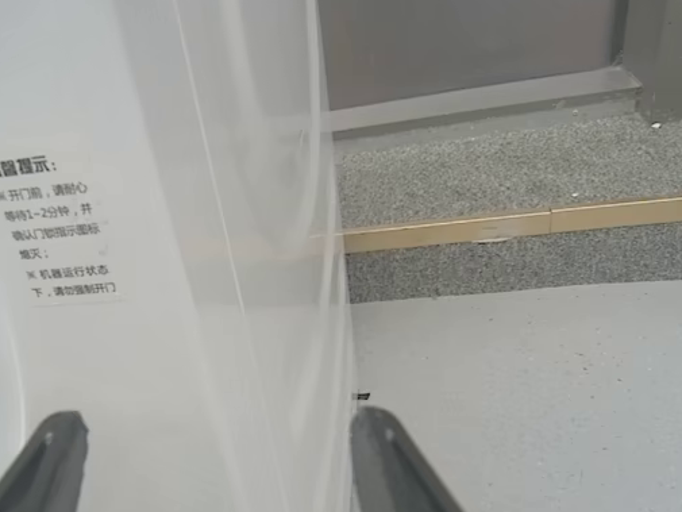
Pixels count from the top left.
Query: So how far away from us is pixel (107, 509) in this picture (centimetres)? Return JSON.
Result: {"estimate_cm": 26}
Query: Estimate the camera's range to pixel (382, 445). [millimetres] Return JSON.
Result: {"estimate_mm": 94}
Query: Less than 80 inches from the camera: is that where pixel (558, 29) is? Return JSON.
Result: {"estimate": true}
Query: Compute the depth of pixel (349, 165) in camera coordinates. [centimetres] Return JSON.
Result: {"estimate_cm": 109}
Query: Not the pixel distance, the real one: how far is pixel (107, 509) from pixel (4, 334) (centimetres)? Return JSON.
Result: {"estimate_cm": 9}
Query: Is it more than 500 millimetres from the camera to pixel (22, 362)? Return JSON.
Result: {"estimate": false}
